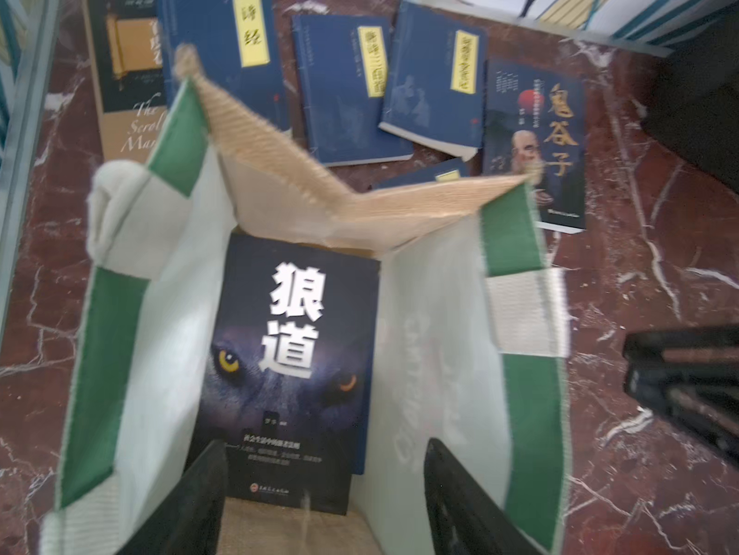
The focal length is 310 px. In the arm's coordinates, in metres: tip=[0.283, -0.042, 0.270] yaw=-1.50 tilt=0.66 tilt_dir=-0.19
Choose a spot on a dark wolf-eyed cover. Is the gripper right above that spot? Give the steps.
Dark wolf-eyed cover: pixel (290, 346)
Going straight down, the gripper lands at: (282, 372)
Gap right in the picture ≈ 0.007 m
Gap up in the picture ≈ 0.022 m
Picture right, in the arm's axes = (cos(yaw), sin(yaw)) = (cos(-1.50), sin(-1.50)) = (0.071, -0.997)
Picture up, in the arm's axes = (-sin(yaw), cos(yaw)) = (0.997, 0.071)
Move = gap right × picture right + gap up × picture up = 0.007 × (0.071, -0.997) + 0.022 × (0.997, 0.071) = (0.022, -0.005) m
New position = tip + move = (0.283, -0.042) + (0.022, -0.005) = (0.305, -0.047) m
Length of the move = √(0.022² + (-0.005)²) = 0.023 m
Lined up (within 0.02 m)? 0.023 ≥ 0.02, so no
